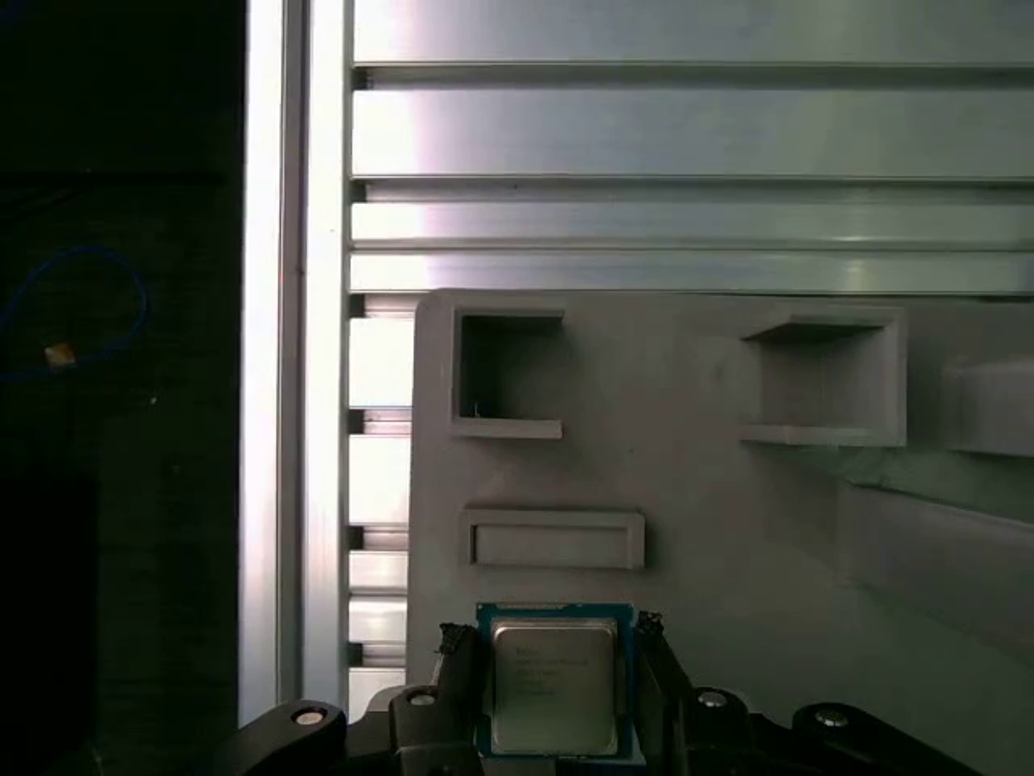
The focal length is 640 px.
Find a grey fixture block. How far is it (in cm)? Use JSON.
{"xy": [496, 537], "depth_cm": 20.1}
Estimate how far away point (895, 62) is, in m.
0.218
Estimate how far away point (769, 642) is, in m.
0.209
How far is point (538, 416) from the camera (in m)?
0.211
